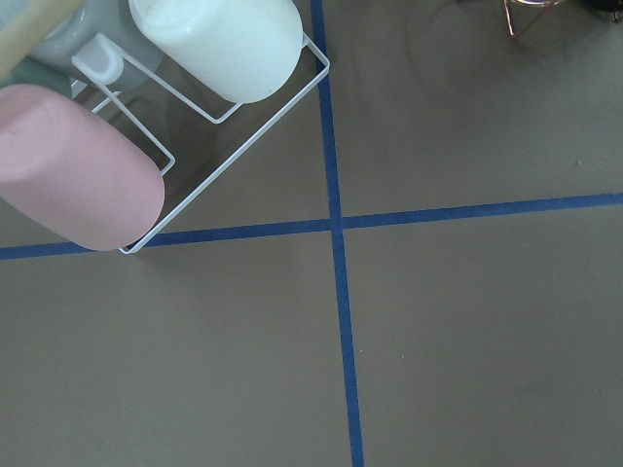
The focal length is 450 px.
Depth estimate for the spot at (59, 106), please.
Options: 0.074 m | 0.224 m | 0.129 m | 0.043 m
0.224 m
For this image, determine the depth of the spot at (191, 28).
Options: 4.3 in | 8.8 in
8.8 in
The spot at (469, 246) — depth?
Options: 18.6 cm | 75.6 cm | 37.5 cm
37.5 cm
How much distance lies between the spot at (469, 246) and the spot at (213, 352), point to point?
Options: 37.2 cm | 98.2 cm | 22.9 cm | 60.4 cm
22.9 cm
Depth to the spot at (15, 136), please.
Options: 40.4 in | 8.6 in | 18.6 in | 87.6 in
8.6 in
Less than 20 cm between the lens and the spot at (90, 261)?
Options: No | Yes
No
